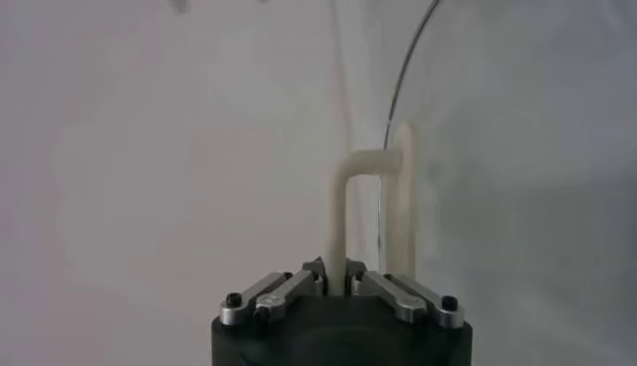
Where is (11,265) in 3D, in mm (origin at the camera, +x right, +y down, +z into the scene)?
(-463, 121, 486)

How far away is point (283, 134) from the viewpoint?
0.47m

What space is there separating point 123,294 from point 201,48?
38.4 cm

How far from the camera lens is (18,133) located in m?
0.47

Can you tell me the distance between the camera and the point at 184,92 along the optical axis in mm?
469

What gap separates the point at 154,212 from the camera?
1.574ft

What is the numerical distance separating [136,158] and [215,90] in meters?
0.15

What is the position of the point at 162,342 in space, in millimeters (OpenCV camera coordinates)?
(-243, 244, 500)

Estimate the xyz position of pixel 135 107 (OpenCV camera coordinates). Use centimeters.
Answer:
(-26.7, -11.0, 47.0)

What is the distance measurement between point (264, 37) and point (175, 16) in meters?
0.13

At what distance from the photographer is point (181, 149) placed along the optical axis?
0.47 metres

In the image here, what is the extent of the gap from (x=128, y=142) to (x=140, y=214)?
0.11 meters

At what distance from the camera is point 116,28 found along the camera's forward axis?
46.6 cm

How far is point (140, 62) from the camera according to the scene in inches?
18.40

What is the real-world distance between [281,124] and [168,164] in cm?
17.4

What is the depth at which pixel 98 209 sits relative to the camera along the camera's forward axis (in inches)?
18.92

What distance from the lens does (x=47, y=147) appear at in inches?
18.71

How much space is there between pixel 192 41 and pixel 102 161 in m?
0.22
